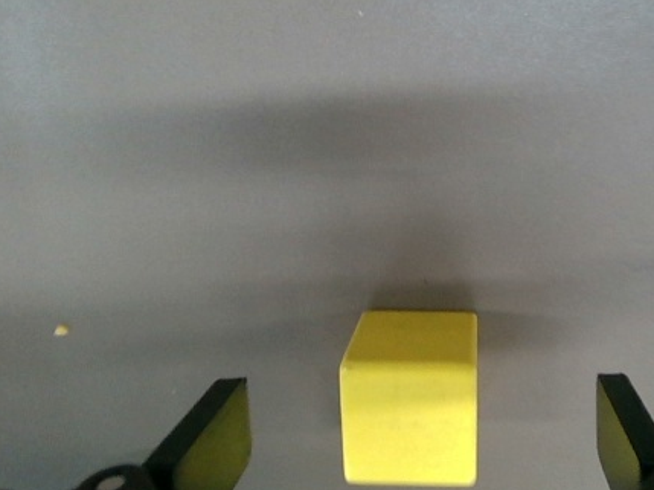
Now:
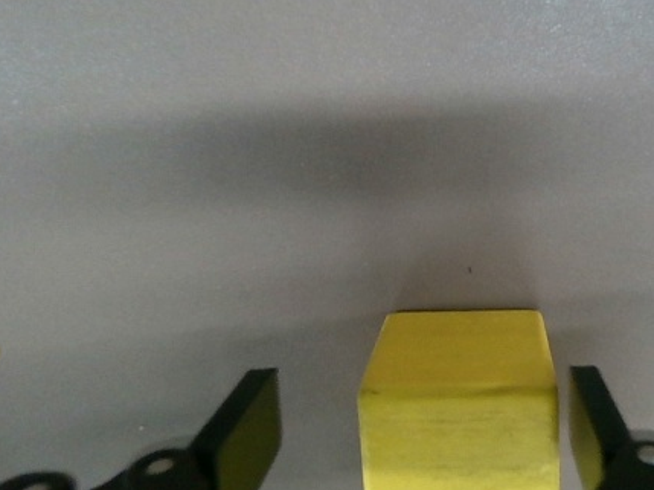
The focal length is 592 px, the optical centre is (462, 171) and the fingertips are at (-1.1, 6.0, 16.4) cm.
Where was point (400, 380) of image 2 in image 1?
[372, 361]
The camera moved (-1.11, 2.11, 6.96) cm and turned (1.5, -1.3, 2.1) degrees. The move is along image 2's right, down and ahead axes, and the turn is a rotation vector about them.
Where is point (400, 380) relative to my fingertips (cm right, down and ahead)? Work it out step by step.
Same point in image 1: (372, 361)
Lens distortion: small, but the parallax is too slight for a reliable depth
Estimated depth ≈ 14.4 cm
Right of the camera = (x - centre x) · depth / focal length = (400 - 462) · 14.4 / 592 = -1.5 cm
Down from the camera = (y - centre y) · depth / focal length = (380 - 171) · 14.4 / 592 = 5.1 cm
Offset = (right, down, depth) - fingertips = (-1.5, 5.1, 14.4) - (-1.1, 6.0, 16.4) = (-0.4, -0.9, -2.0) cm
Is that point where the fingertips would close? maybe
